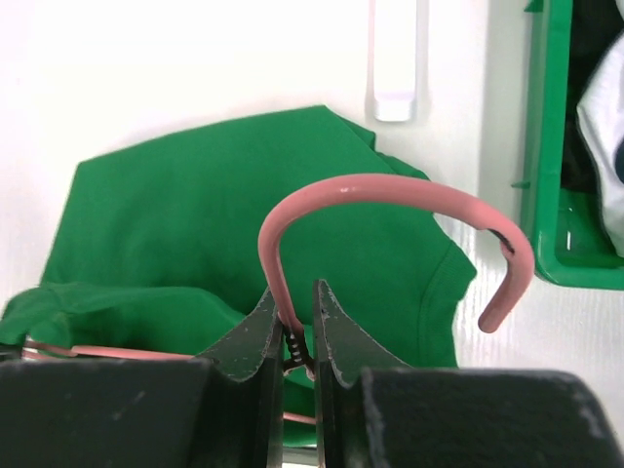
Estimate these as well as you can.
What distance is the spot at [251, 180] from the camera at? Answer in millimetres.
271
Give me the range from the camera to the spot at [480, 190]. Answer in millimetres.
278
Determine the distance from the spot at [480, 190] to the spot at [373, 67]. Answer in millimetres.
122
